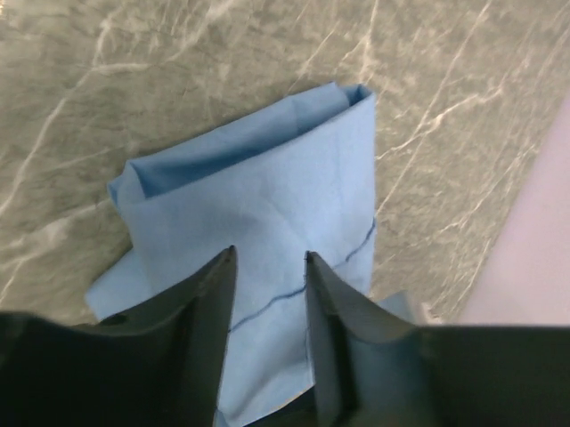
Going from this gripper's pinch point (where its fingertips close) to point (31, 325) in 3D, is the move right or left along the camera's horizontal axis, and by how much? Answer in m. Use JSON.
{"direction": "left", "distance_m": 0.020}

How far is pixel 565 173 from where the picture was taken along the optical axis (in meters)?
0.64

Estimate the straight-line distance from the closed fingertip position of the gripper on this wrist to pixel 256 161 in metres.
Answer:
0.08

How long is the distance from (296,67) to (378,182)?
163mm

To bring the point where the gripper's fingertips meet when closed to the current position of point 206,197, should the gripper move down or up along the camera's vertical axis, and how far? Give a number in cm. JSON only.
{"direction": "up", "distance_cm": 2.8}

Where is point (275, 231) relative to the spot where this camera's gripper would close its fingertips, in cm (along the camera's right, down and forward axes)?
(0.1, -0.7, 8.1)

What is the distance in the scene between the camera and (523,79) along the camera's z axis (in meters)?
0.48

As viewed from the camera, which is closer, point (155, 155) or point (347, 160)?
point (155, 155)

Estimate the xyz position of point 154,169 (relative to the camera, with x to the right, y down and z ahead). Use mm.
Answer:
(-75, -27, 201)

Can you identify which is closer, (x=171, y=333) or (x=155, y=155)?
(x=171, y=333)

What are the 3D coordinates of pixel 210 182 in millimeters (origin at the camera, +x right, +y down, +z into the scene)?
(-40, -18, 192)

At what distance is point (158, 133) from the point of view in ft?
0.70

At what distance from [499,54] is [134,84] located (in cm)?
43.4

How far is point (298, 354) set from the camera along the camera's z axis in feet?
1.02

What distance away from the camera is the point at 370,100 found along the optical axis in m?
0.25

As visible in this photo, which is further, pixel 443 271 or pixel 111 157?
pixel 443 271

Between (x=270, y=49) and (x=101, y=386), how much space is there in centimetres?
23.5

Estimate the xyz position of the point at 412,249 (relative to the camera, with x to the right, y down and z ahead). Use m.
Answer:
(0.173, 0.045, 0.467)

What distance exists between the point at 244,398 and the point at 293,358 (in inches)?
2.12

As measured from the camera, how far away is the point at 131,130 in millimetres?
204

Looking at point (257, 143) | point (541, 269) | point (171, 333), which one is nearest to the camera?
point (171, 333)

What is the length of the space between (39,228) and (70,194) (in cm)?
2.5

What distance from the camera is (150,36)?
0.19m

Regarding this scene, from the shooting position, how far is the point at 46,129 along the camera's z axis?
180mm

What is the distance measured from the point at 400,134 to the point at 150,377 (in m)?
0.35

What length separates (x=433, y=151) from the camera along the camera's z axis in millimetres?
410

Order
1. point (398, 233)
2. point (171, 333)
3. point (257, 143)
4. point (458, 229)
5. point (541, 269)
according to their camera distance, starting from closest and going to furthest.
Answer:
point (171, 333)
point (257, 143)
point (398, 233)
point (458, 229)
point (541, 269)
